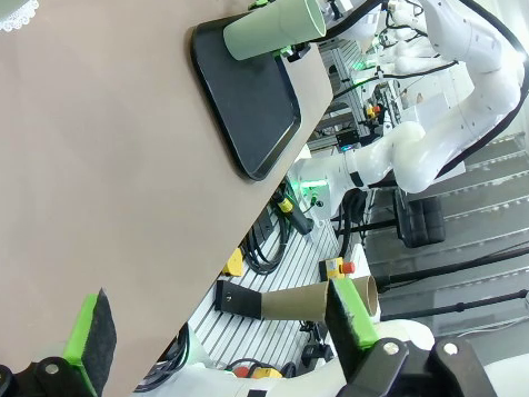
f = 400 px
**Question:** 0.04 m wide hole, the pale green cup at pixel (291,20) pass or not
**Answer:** nope

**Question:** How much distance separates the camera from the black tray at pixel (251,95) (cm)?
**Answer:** Approximately 70.8 cm.

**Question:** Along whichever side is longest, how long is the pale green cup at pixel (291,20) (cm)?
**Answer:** Approximately 16.6 cm.

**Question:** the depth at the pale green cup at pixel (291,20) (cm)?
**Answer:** Close to 58.2 cm.

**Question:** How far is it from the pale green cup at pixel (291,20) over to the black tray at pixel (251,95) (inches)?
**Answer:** Approximately 6.6 in.

